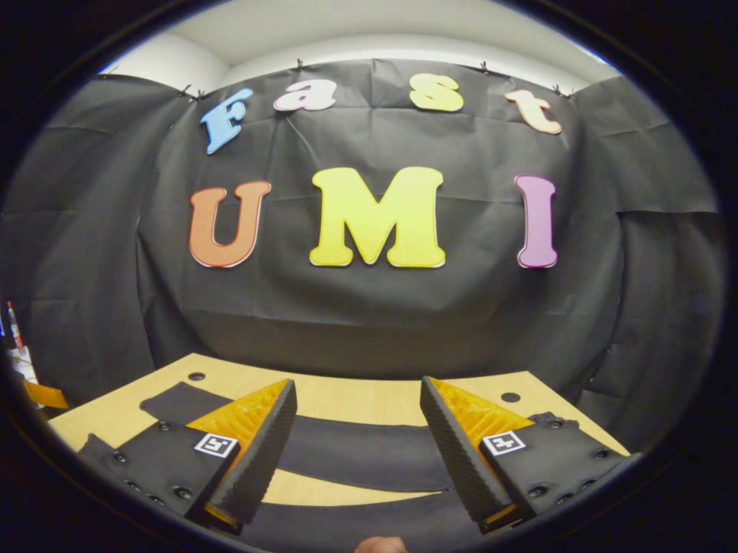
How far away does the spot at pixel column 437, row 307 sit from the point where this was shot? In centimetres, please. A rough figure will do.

67 centimetres

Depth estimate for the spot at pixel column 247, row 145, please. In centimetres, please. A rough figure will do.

62 centimetres

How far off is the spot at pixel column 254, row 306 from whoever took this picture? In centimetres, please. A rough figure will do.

66 centimetres

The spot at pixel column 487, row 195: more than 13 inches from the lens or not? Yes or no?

Yes

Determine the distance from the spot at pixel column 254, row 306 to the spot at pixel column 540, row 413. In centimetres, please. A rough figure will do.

84 centimetres

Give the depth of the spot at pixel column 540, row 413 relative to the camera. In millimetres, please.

399 millimetres

